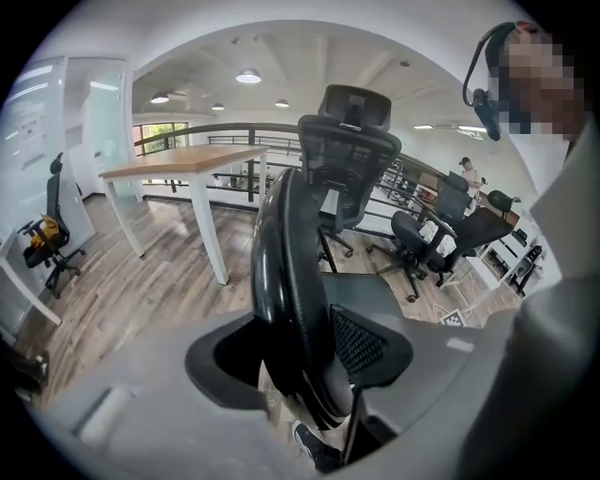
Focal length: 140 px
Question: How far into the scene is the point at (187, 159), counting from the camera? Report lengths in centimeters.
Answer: Its depth is about 43.4 cm.

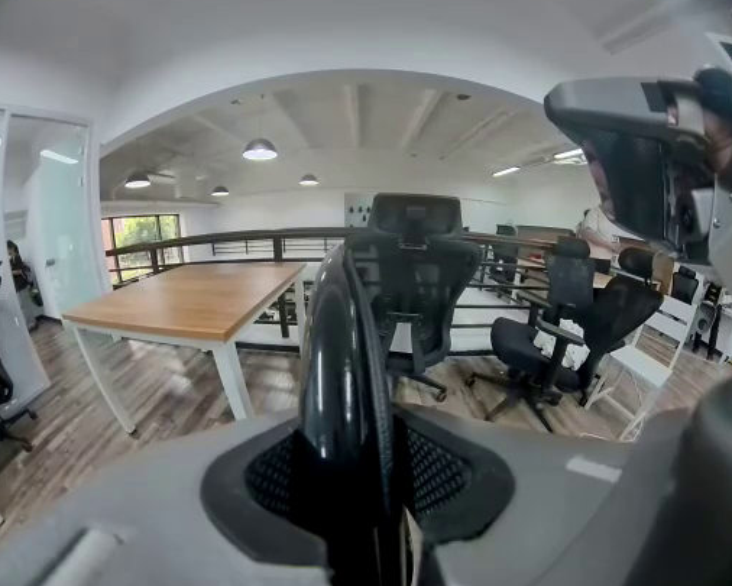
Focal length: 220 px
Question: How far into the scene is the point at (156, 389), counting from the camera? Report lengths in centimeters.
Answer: Its depth is about 107.8 cm.

